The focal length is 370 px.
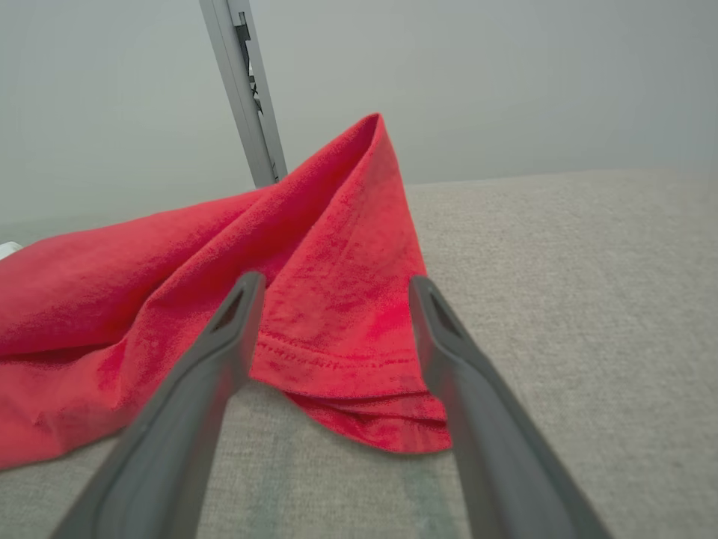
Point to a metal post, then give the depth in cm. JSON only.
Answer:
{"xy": [244, 90], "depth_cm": 54.8}

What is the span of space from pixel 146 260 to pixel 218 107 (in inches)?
19.32

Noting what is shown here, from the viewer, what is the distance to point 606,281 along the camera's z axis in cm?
19.9

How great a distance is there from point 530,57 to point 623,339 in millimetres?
466

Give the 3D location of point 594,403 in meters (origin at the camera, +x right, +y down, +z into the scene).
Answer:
(0.092, 0.052, 0.145)

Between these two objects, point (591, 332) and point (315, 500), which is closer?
point (315, 500)

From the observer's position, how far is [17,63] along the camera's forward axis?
51.6 centimetres

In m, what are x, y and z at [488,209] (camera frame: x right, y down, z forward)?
(0.096, -0.045, 0.276)

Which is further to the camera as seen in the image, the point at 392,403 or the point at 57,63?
the point at 57,63

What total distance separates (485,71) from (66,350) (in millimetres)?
559

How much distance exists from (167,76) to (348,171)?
0.534 metres

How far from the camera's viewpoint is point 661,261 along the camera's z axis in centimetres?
20.7

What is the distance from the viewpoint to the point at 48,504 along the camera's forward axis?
129 mm

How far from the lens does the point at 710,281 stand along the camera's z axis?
0.192 meters

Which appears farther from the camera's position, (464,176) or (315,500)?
(464,176)

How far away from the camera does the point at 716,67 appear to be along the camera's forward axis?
47.5cm

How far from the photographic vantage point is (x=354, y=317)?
0.498 feet

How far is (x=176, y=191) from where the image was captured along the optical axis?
2.107 feet
